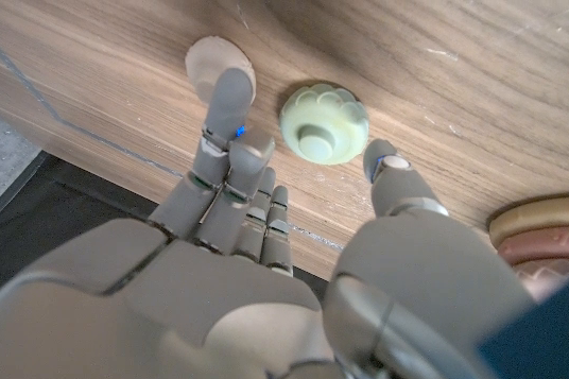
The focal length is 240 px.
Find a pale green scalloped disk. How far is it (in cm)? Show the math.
Pixel: (322, 125)
Edges: (279, 124), (368, 124)
Apparent size = 368 - 279 = 89 px
True size ≈ 5.9 cm
Depth = focal length · true size / apparent size = 240 · 5.9 / 89 = 15.9 cm
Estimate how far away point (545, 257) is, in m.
0.15
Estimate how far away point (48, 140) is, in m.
0.50
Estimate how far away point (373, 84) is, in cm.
14.1
